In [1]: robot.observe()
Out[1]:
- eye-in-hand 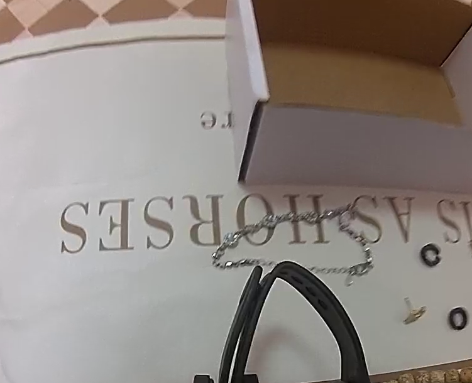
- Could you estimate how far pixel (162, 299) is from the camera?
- About 18.0 cm
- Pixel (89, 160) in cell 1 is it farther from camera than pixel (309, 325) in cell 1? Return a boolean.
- True
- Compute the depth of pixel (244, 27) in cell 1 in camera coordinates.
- About 16.5 cm
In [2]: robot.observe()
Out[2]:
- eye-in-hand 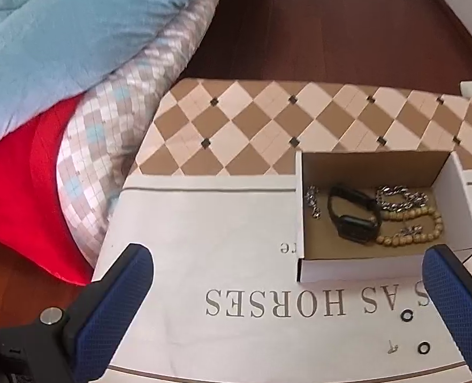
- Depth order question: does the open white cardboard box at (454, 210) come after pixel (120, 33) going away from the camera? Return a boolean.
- False
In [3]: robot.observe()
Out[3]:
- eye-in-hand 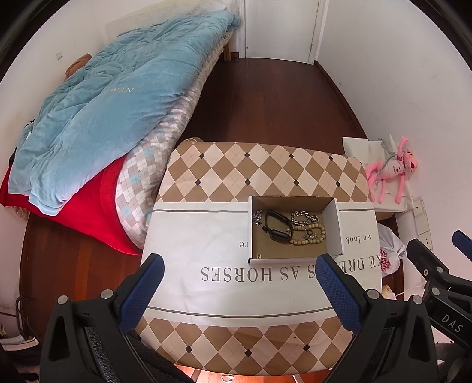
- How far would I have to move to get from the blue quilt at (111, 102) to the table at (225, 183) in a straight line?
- About 39.7 cm
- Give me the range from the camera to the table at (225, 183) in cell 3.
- About 44.3 cm
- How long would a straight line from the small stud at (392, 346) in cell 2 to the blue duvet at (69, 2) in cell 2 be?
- About 64.9 cm
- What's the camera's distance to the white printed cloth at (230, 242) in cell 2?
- About 36.6 cm
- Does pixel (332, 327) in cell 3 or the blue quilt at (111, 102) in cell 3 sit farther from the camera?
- The blue quilt at (111, 102) in cell 3
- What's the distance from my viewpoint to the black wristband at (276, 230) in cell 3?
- About 35.0 cm
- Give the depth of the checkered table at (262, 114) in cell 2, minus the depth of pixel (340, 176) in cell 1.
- 25.6 cm
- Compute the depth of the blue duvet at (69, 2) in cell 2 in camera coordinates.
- About 42.7 cm
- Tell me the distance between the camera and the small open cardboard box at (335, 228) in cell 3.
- About 32.6 cm
